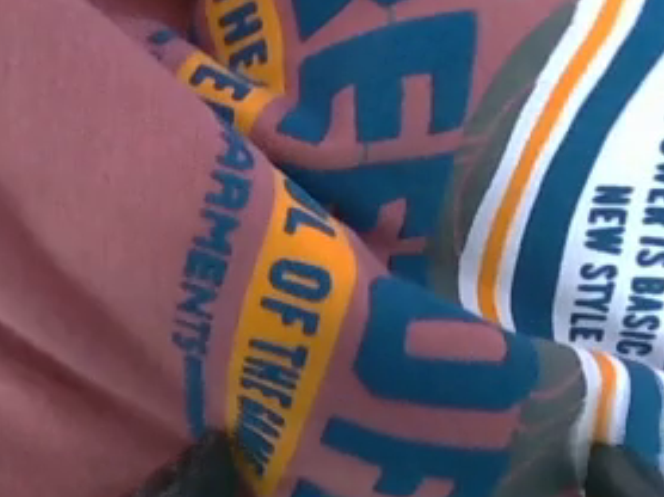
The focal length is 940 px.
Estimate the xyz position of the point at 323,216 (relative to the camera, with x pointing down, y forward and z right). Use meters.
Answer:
(-0.004, 0.127, -0.001)

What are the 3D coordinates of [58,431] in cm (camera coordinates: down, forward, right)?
(2.7, 13.8, -3.9)

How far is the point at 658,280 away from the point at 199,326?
0.216 ft

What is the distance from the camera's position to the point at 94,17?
126 millimetres

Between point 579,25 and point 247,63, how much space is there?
0.048 meters

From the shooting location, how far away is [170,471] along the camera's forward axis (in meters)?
0.132

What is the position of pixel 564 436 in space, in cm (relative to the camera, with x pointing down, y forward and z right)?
(2.6, 12.5, 3.2)

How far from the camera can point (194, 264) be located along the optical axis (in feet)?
0.410

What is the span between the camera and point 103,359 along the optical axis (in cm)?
13.1

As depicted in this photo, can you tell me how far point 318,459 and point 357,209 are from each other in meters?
0.036

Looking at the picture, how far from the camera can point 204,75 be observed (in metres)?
0.137

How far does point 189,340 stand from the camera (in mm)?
127

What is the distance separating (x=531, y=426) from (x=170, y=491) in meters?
0.048

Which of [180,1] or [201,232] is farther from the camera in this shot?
[180,1]

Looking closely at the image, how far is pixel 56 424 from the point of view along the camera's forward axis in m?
0.138

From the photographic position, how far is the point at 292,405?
0.416ft

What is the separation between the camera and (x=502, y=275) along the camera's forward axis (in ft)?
0.439

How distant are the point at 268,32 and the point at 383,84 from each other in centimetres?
1.9

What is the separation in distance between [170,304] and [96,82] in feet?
0.096
